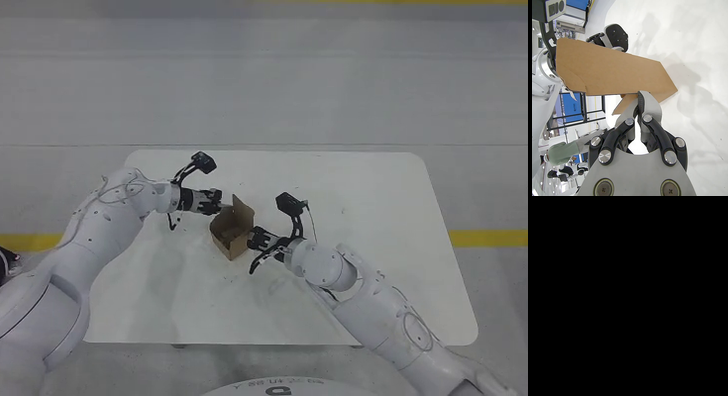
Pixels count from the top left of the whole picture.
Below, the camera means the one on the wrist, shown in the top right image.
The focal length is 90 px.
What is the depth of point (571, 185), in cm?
327.4
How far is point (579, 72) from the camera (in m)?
0.093
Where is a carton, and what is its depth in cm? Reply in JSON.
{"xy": [611, 72], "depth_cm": 11.5}
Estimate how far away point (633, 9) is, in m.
0.258
